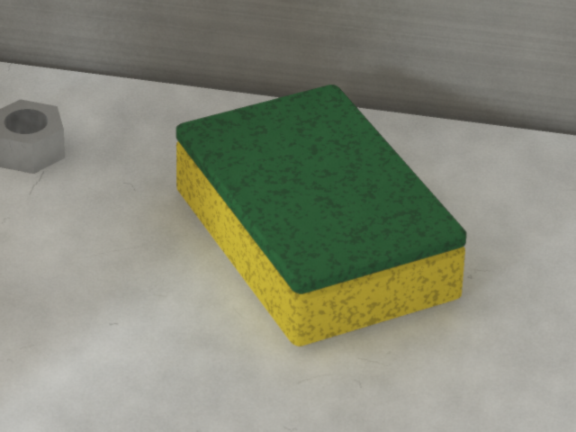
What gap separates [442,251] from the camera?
0.80 meters

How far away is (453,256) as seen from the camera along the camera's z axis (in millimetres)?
804

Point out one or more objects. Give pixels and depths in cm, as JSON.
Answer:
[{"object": "nut", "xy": [31, 136], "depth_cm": 86.9}]

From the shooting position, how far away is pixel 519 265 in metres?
0.84

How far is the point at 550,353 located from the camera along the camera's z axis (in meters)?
0.80

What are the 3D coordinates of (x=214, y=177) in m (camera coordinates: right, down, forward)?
(-0.025, -0.013, 0.825)

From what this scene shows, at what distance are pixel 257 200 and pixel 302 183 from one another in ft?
0.06

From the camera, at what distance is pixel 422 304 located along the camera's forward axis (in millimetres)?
811

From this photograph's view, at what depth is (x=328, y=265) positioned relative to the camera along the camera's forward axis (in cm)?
78.6

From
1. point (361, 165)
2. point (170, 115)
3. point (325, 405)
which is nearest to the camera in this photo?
point (325, 405)

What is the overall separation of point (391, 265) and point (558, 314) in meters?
0.06

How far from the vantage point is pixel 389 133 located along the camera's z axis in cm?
89.9

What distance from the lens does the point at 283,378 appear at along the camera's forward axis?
2.578 ft

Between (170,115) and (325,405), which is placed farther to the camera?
(170,115)

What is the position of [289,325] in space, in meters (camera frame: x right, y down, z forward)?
(0.000, 0.037, 0.794)

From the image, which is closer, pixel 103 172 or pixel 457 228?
pixel 457 228

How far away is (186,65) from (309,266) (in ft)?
0.54

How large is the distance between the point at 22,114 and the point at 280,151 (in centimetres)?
10.8
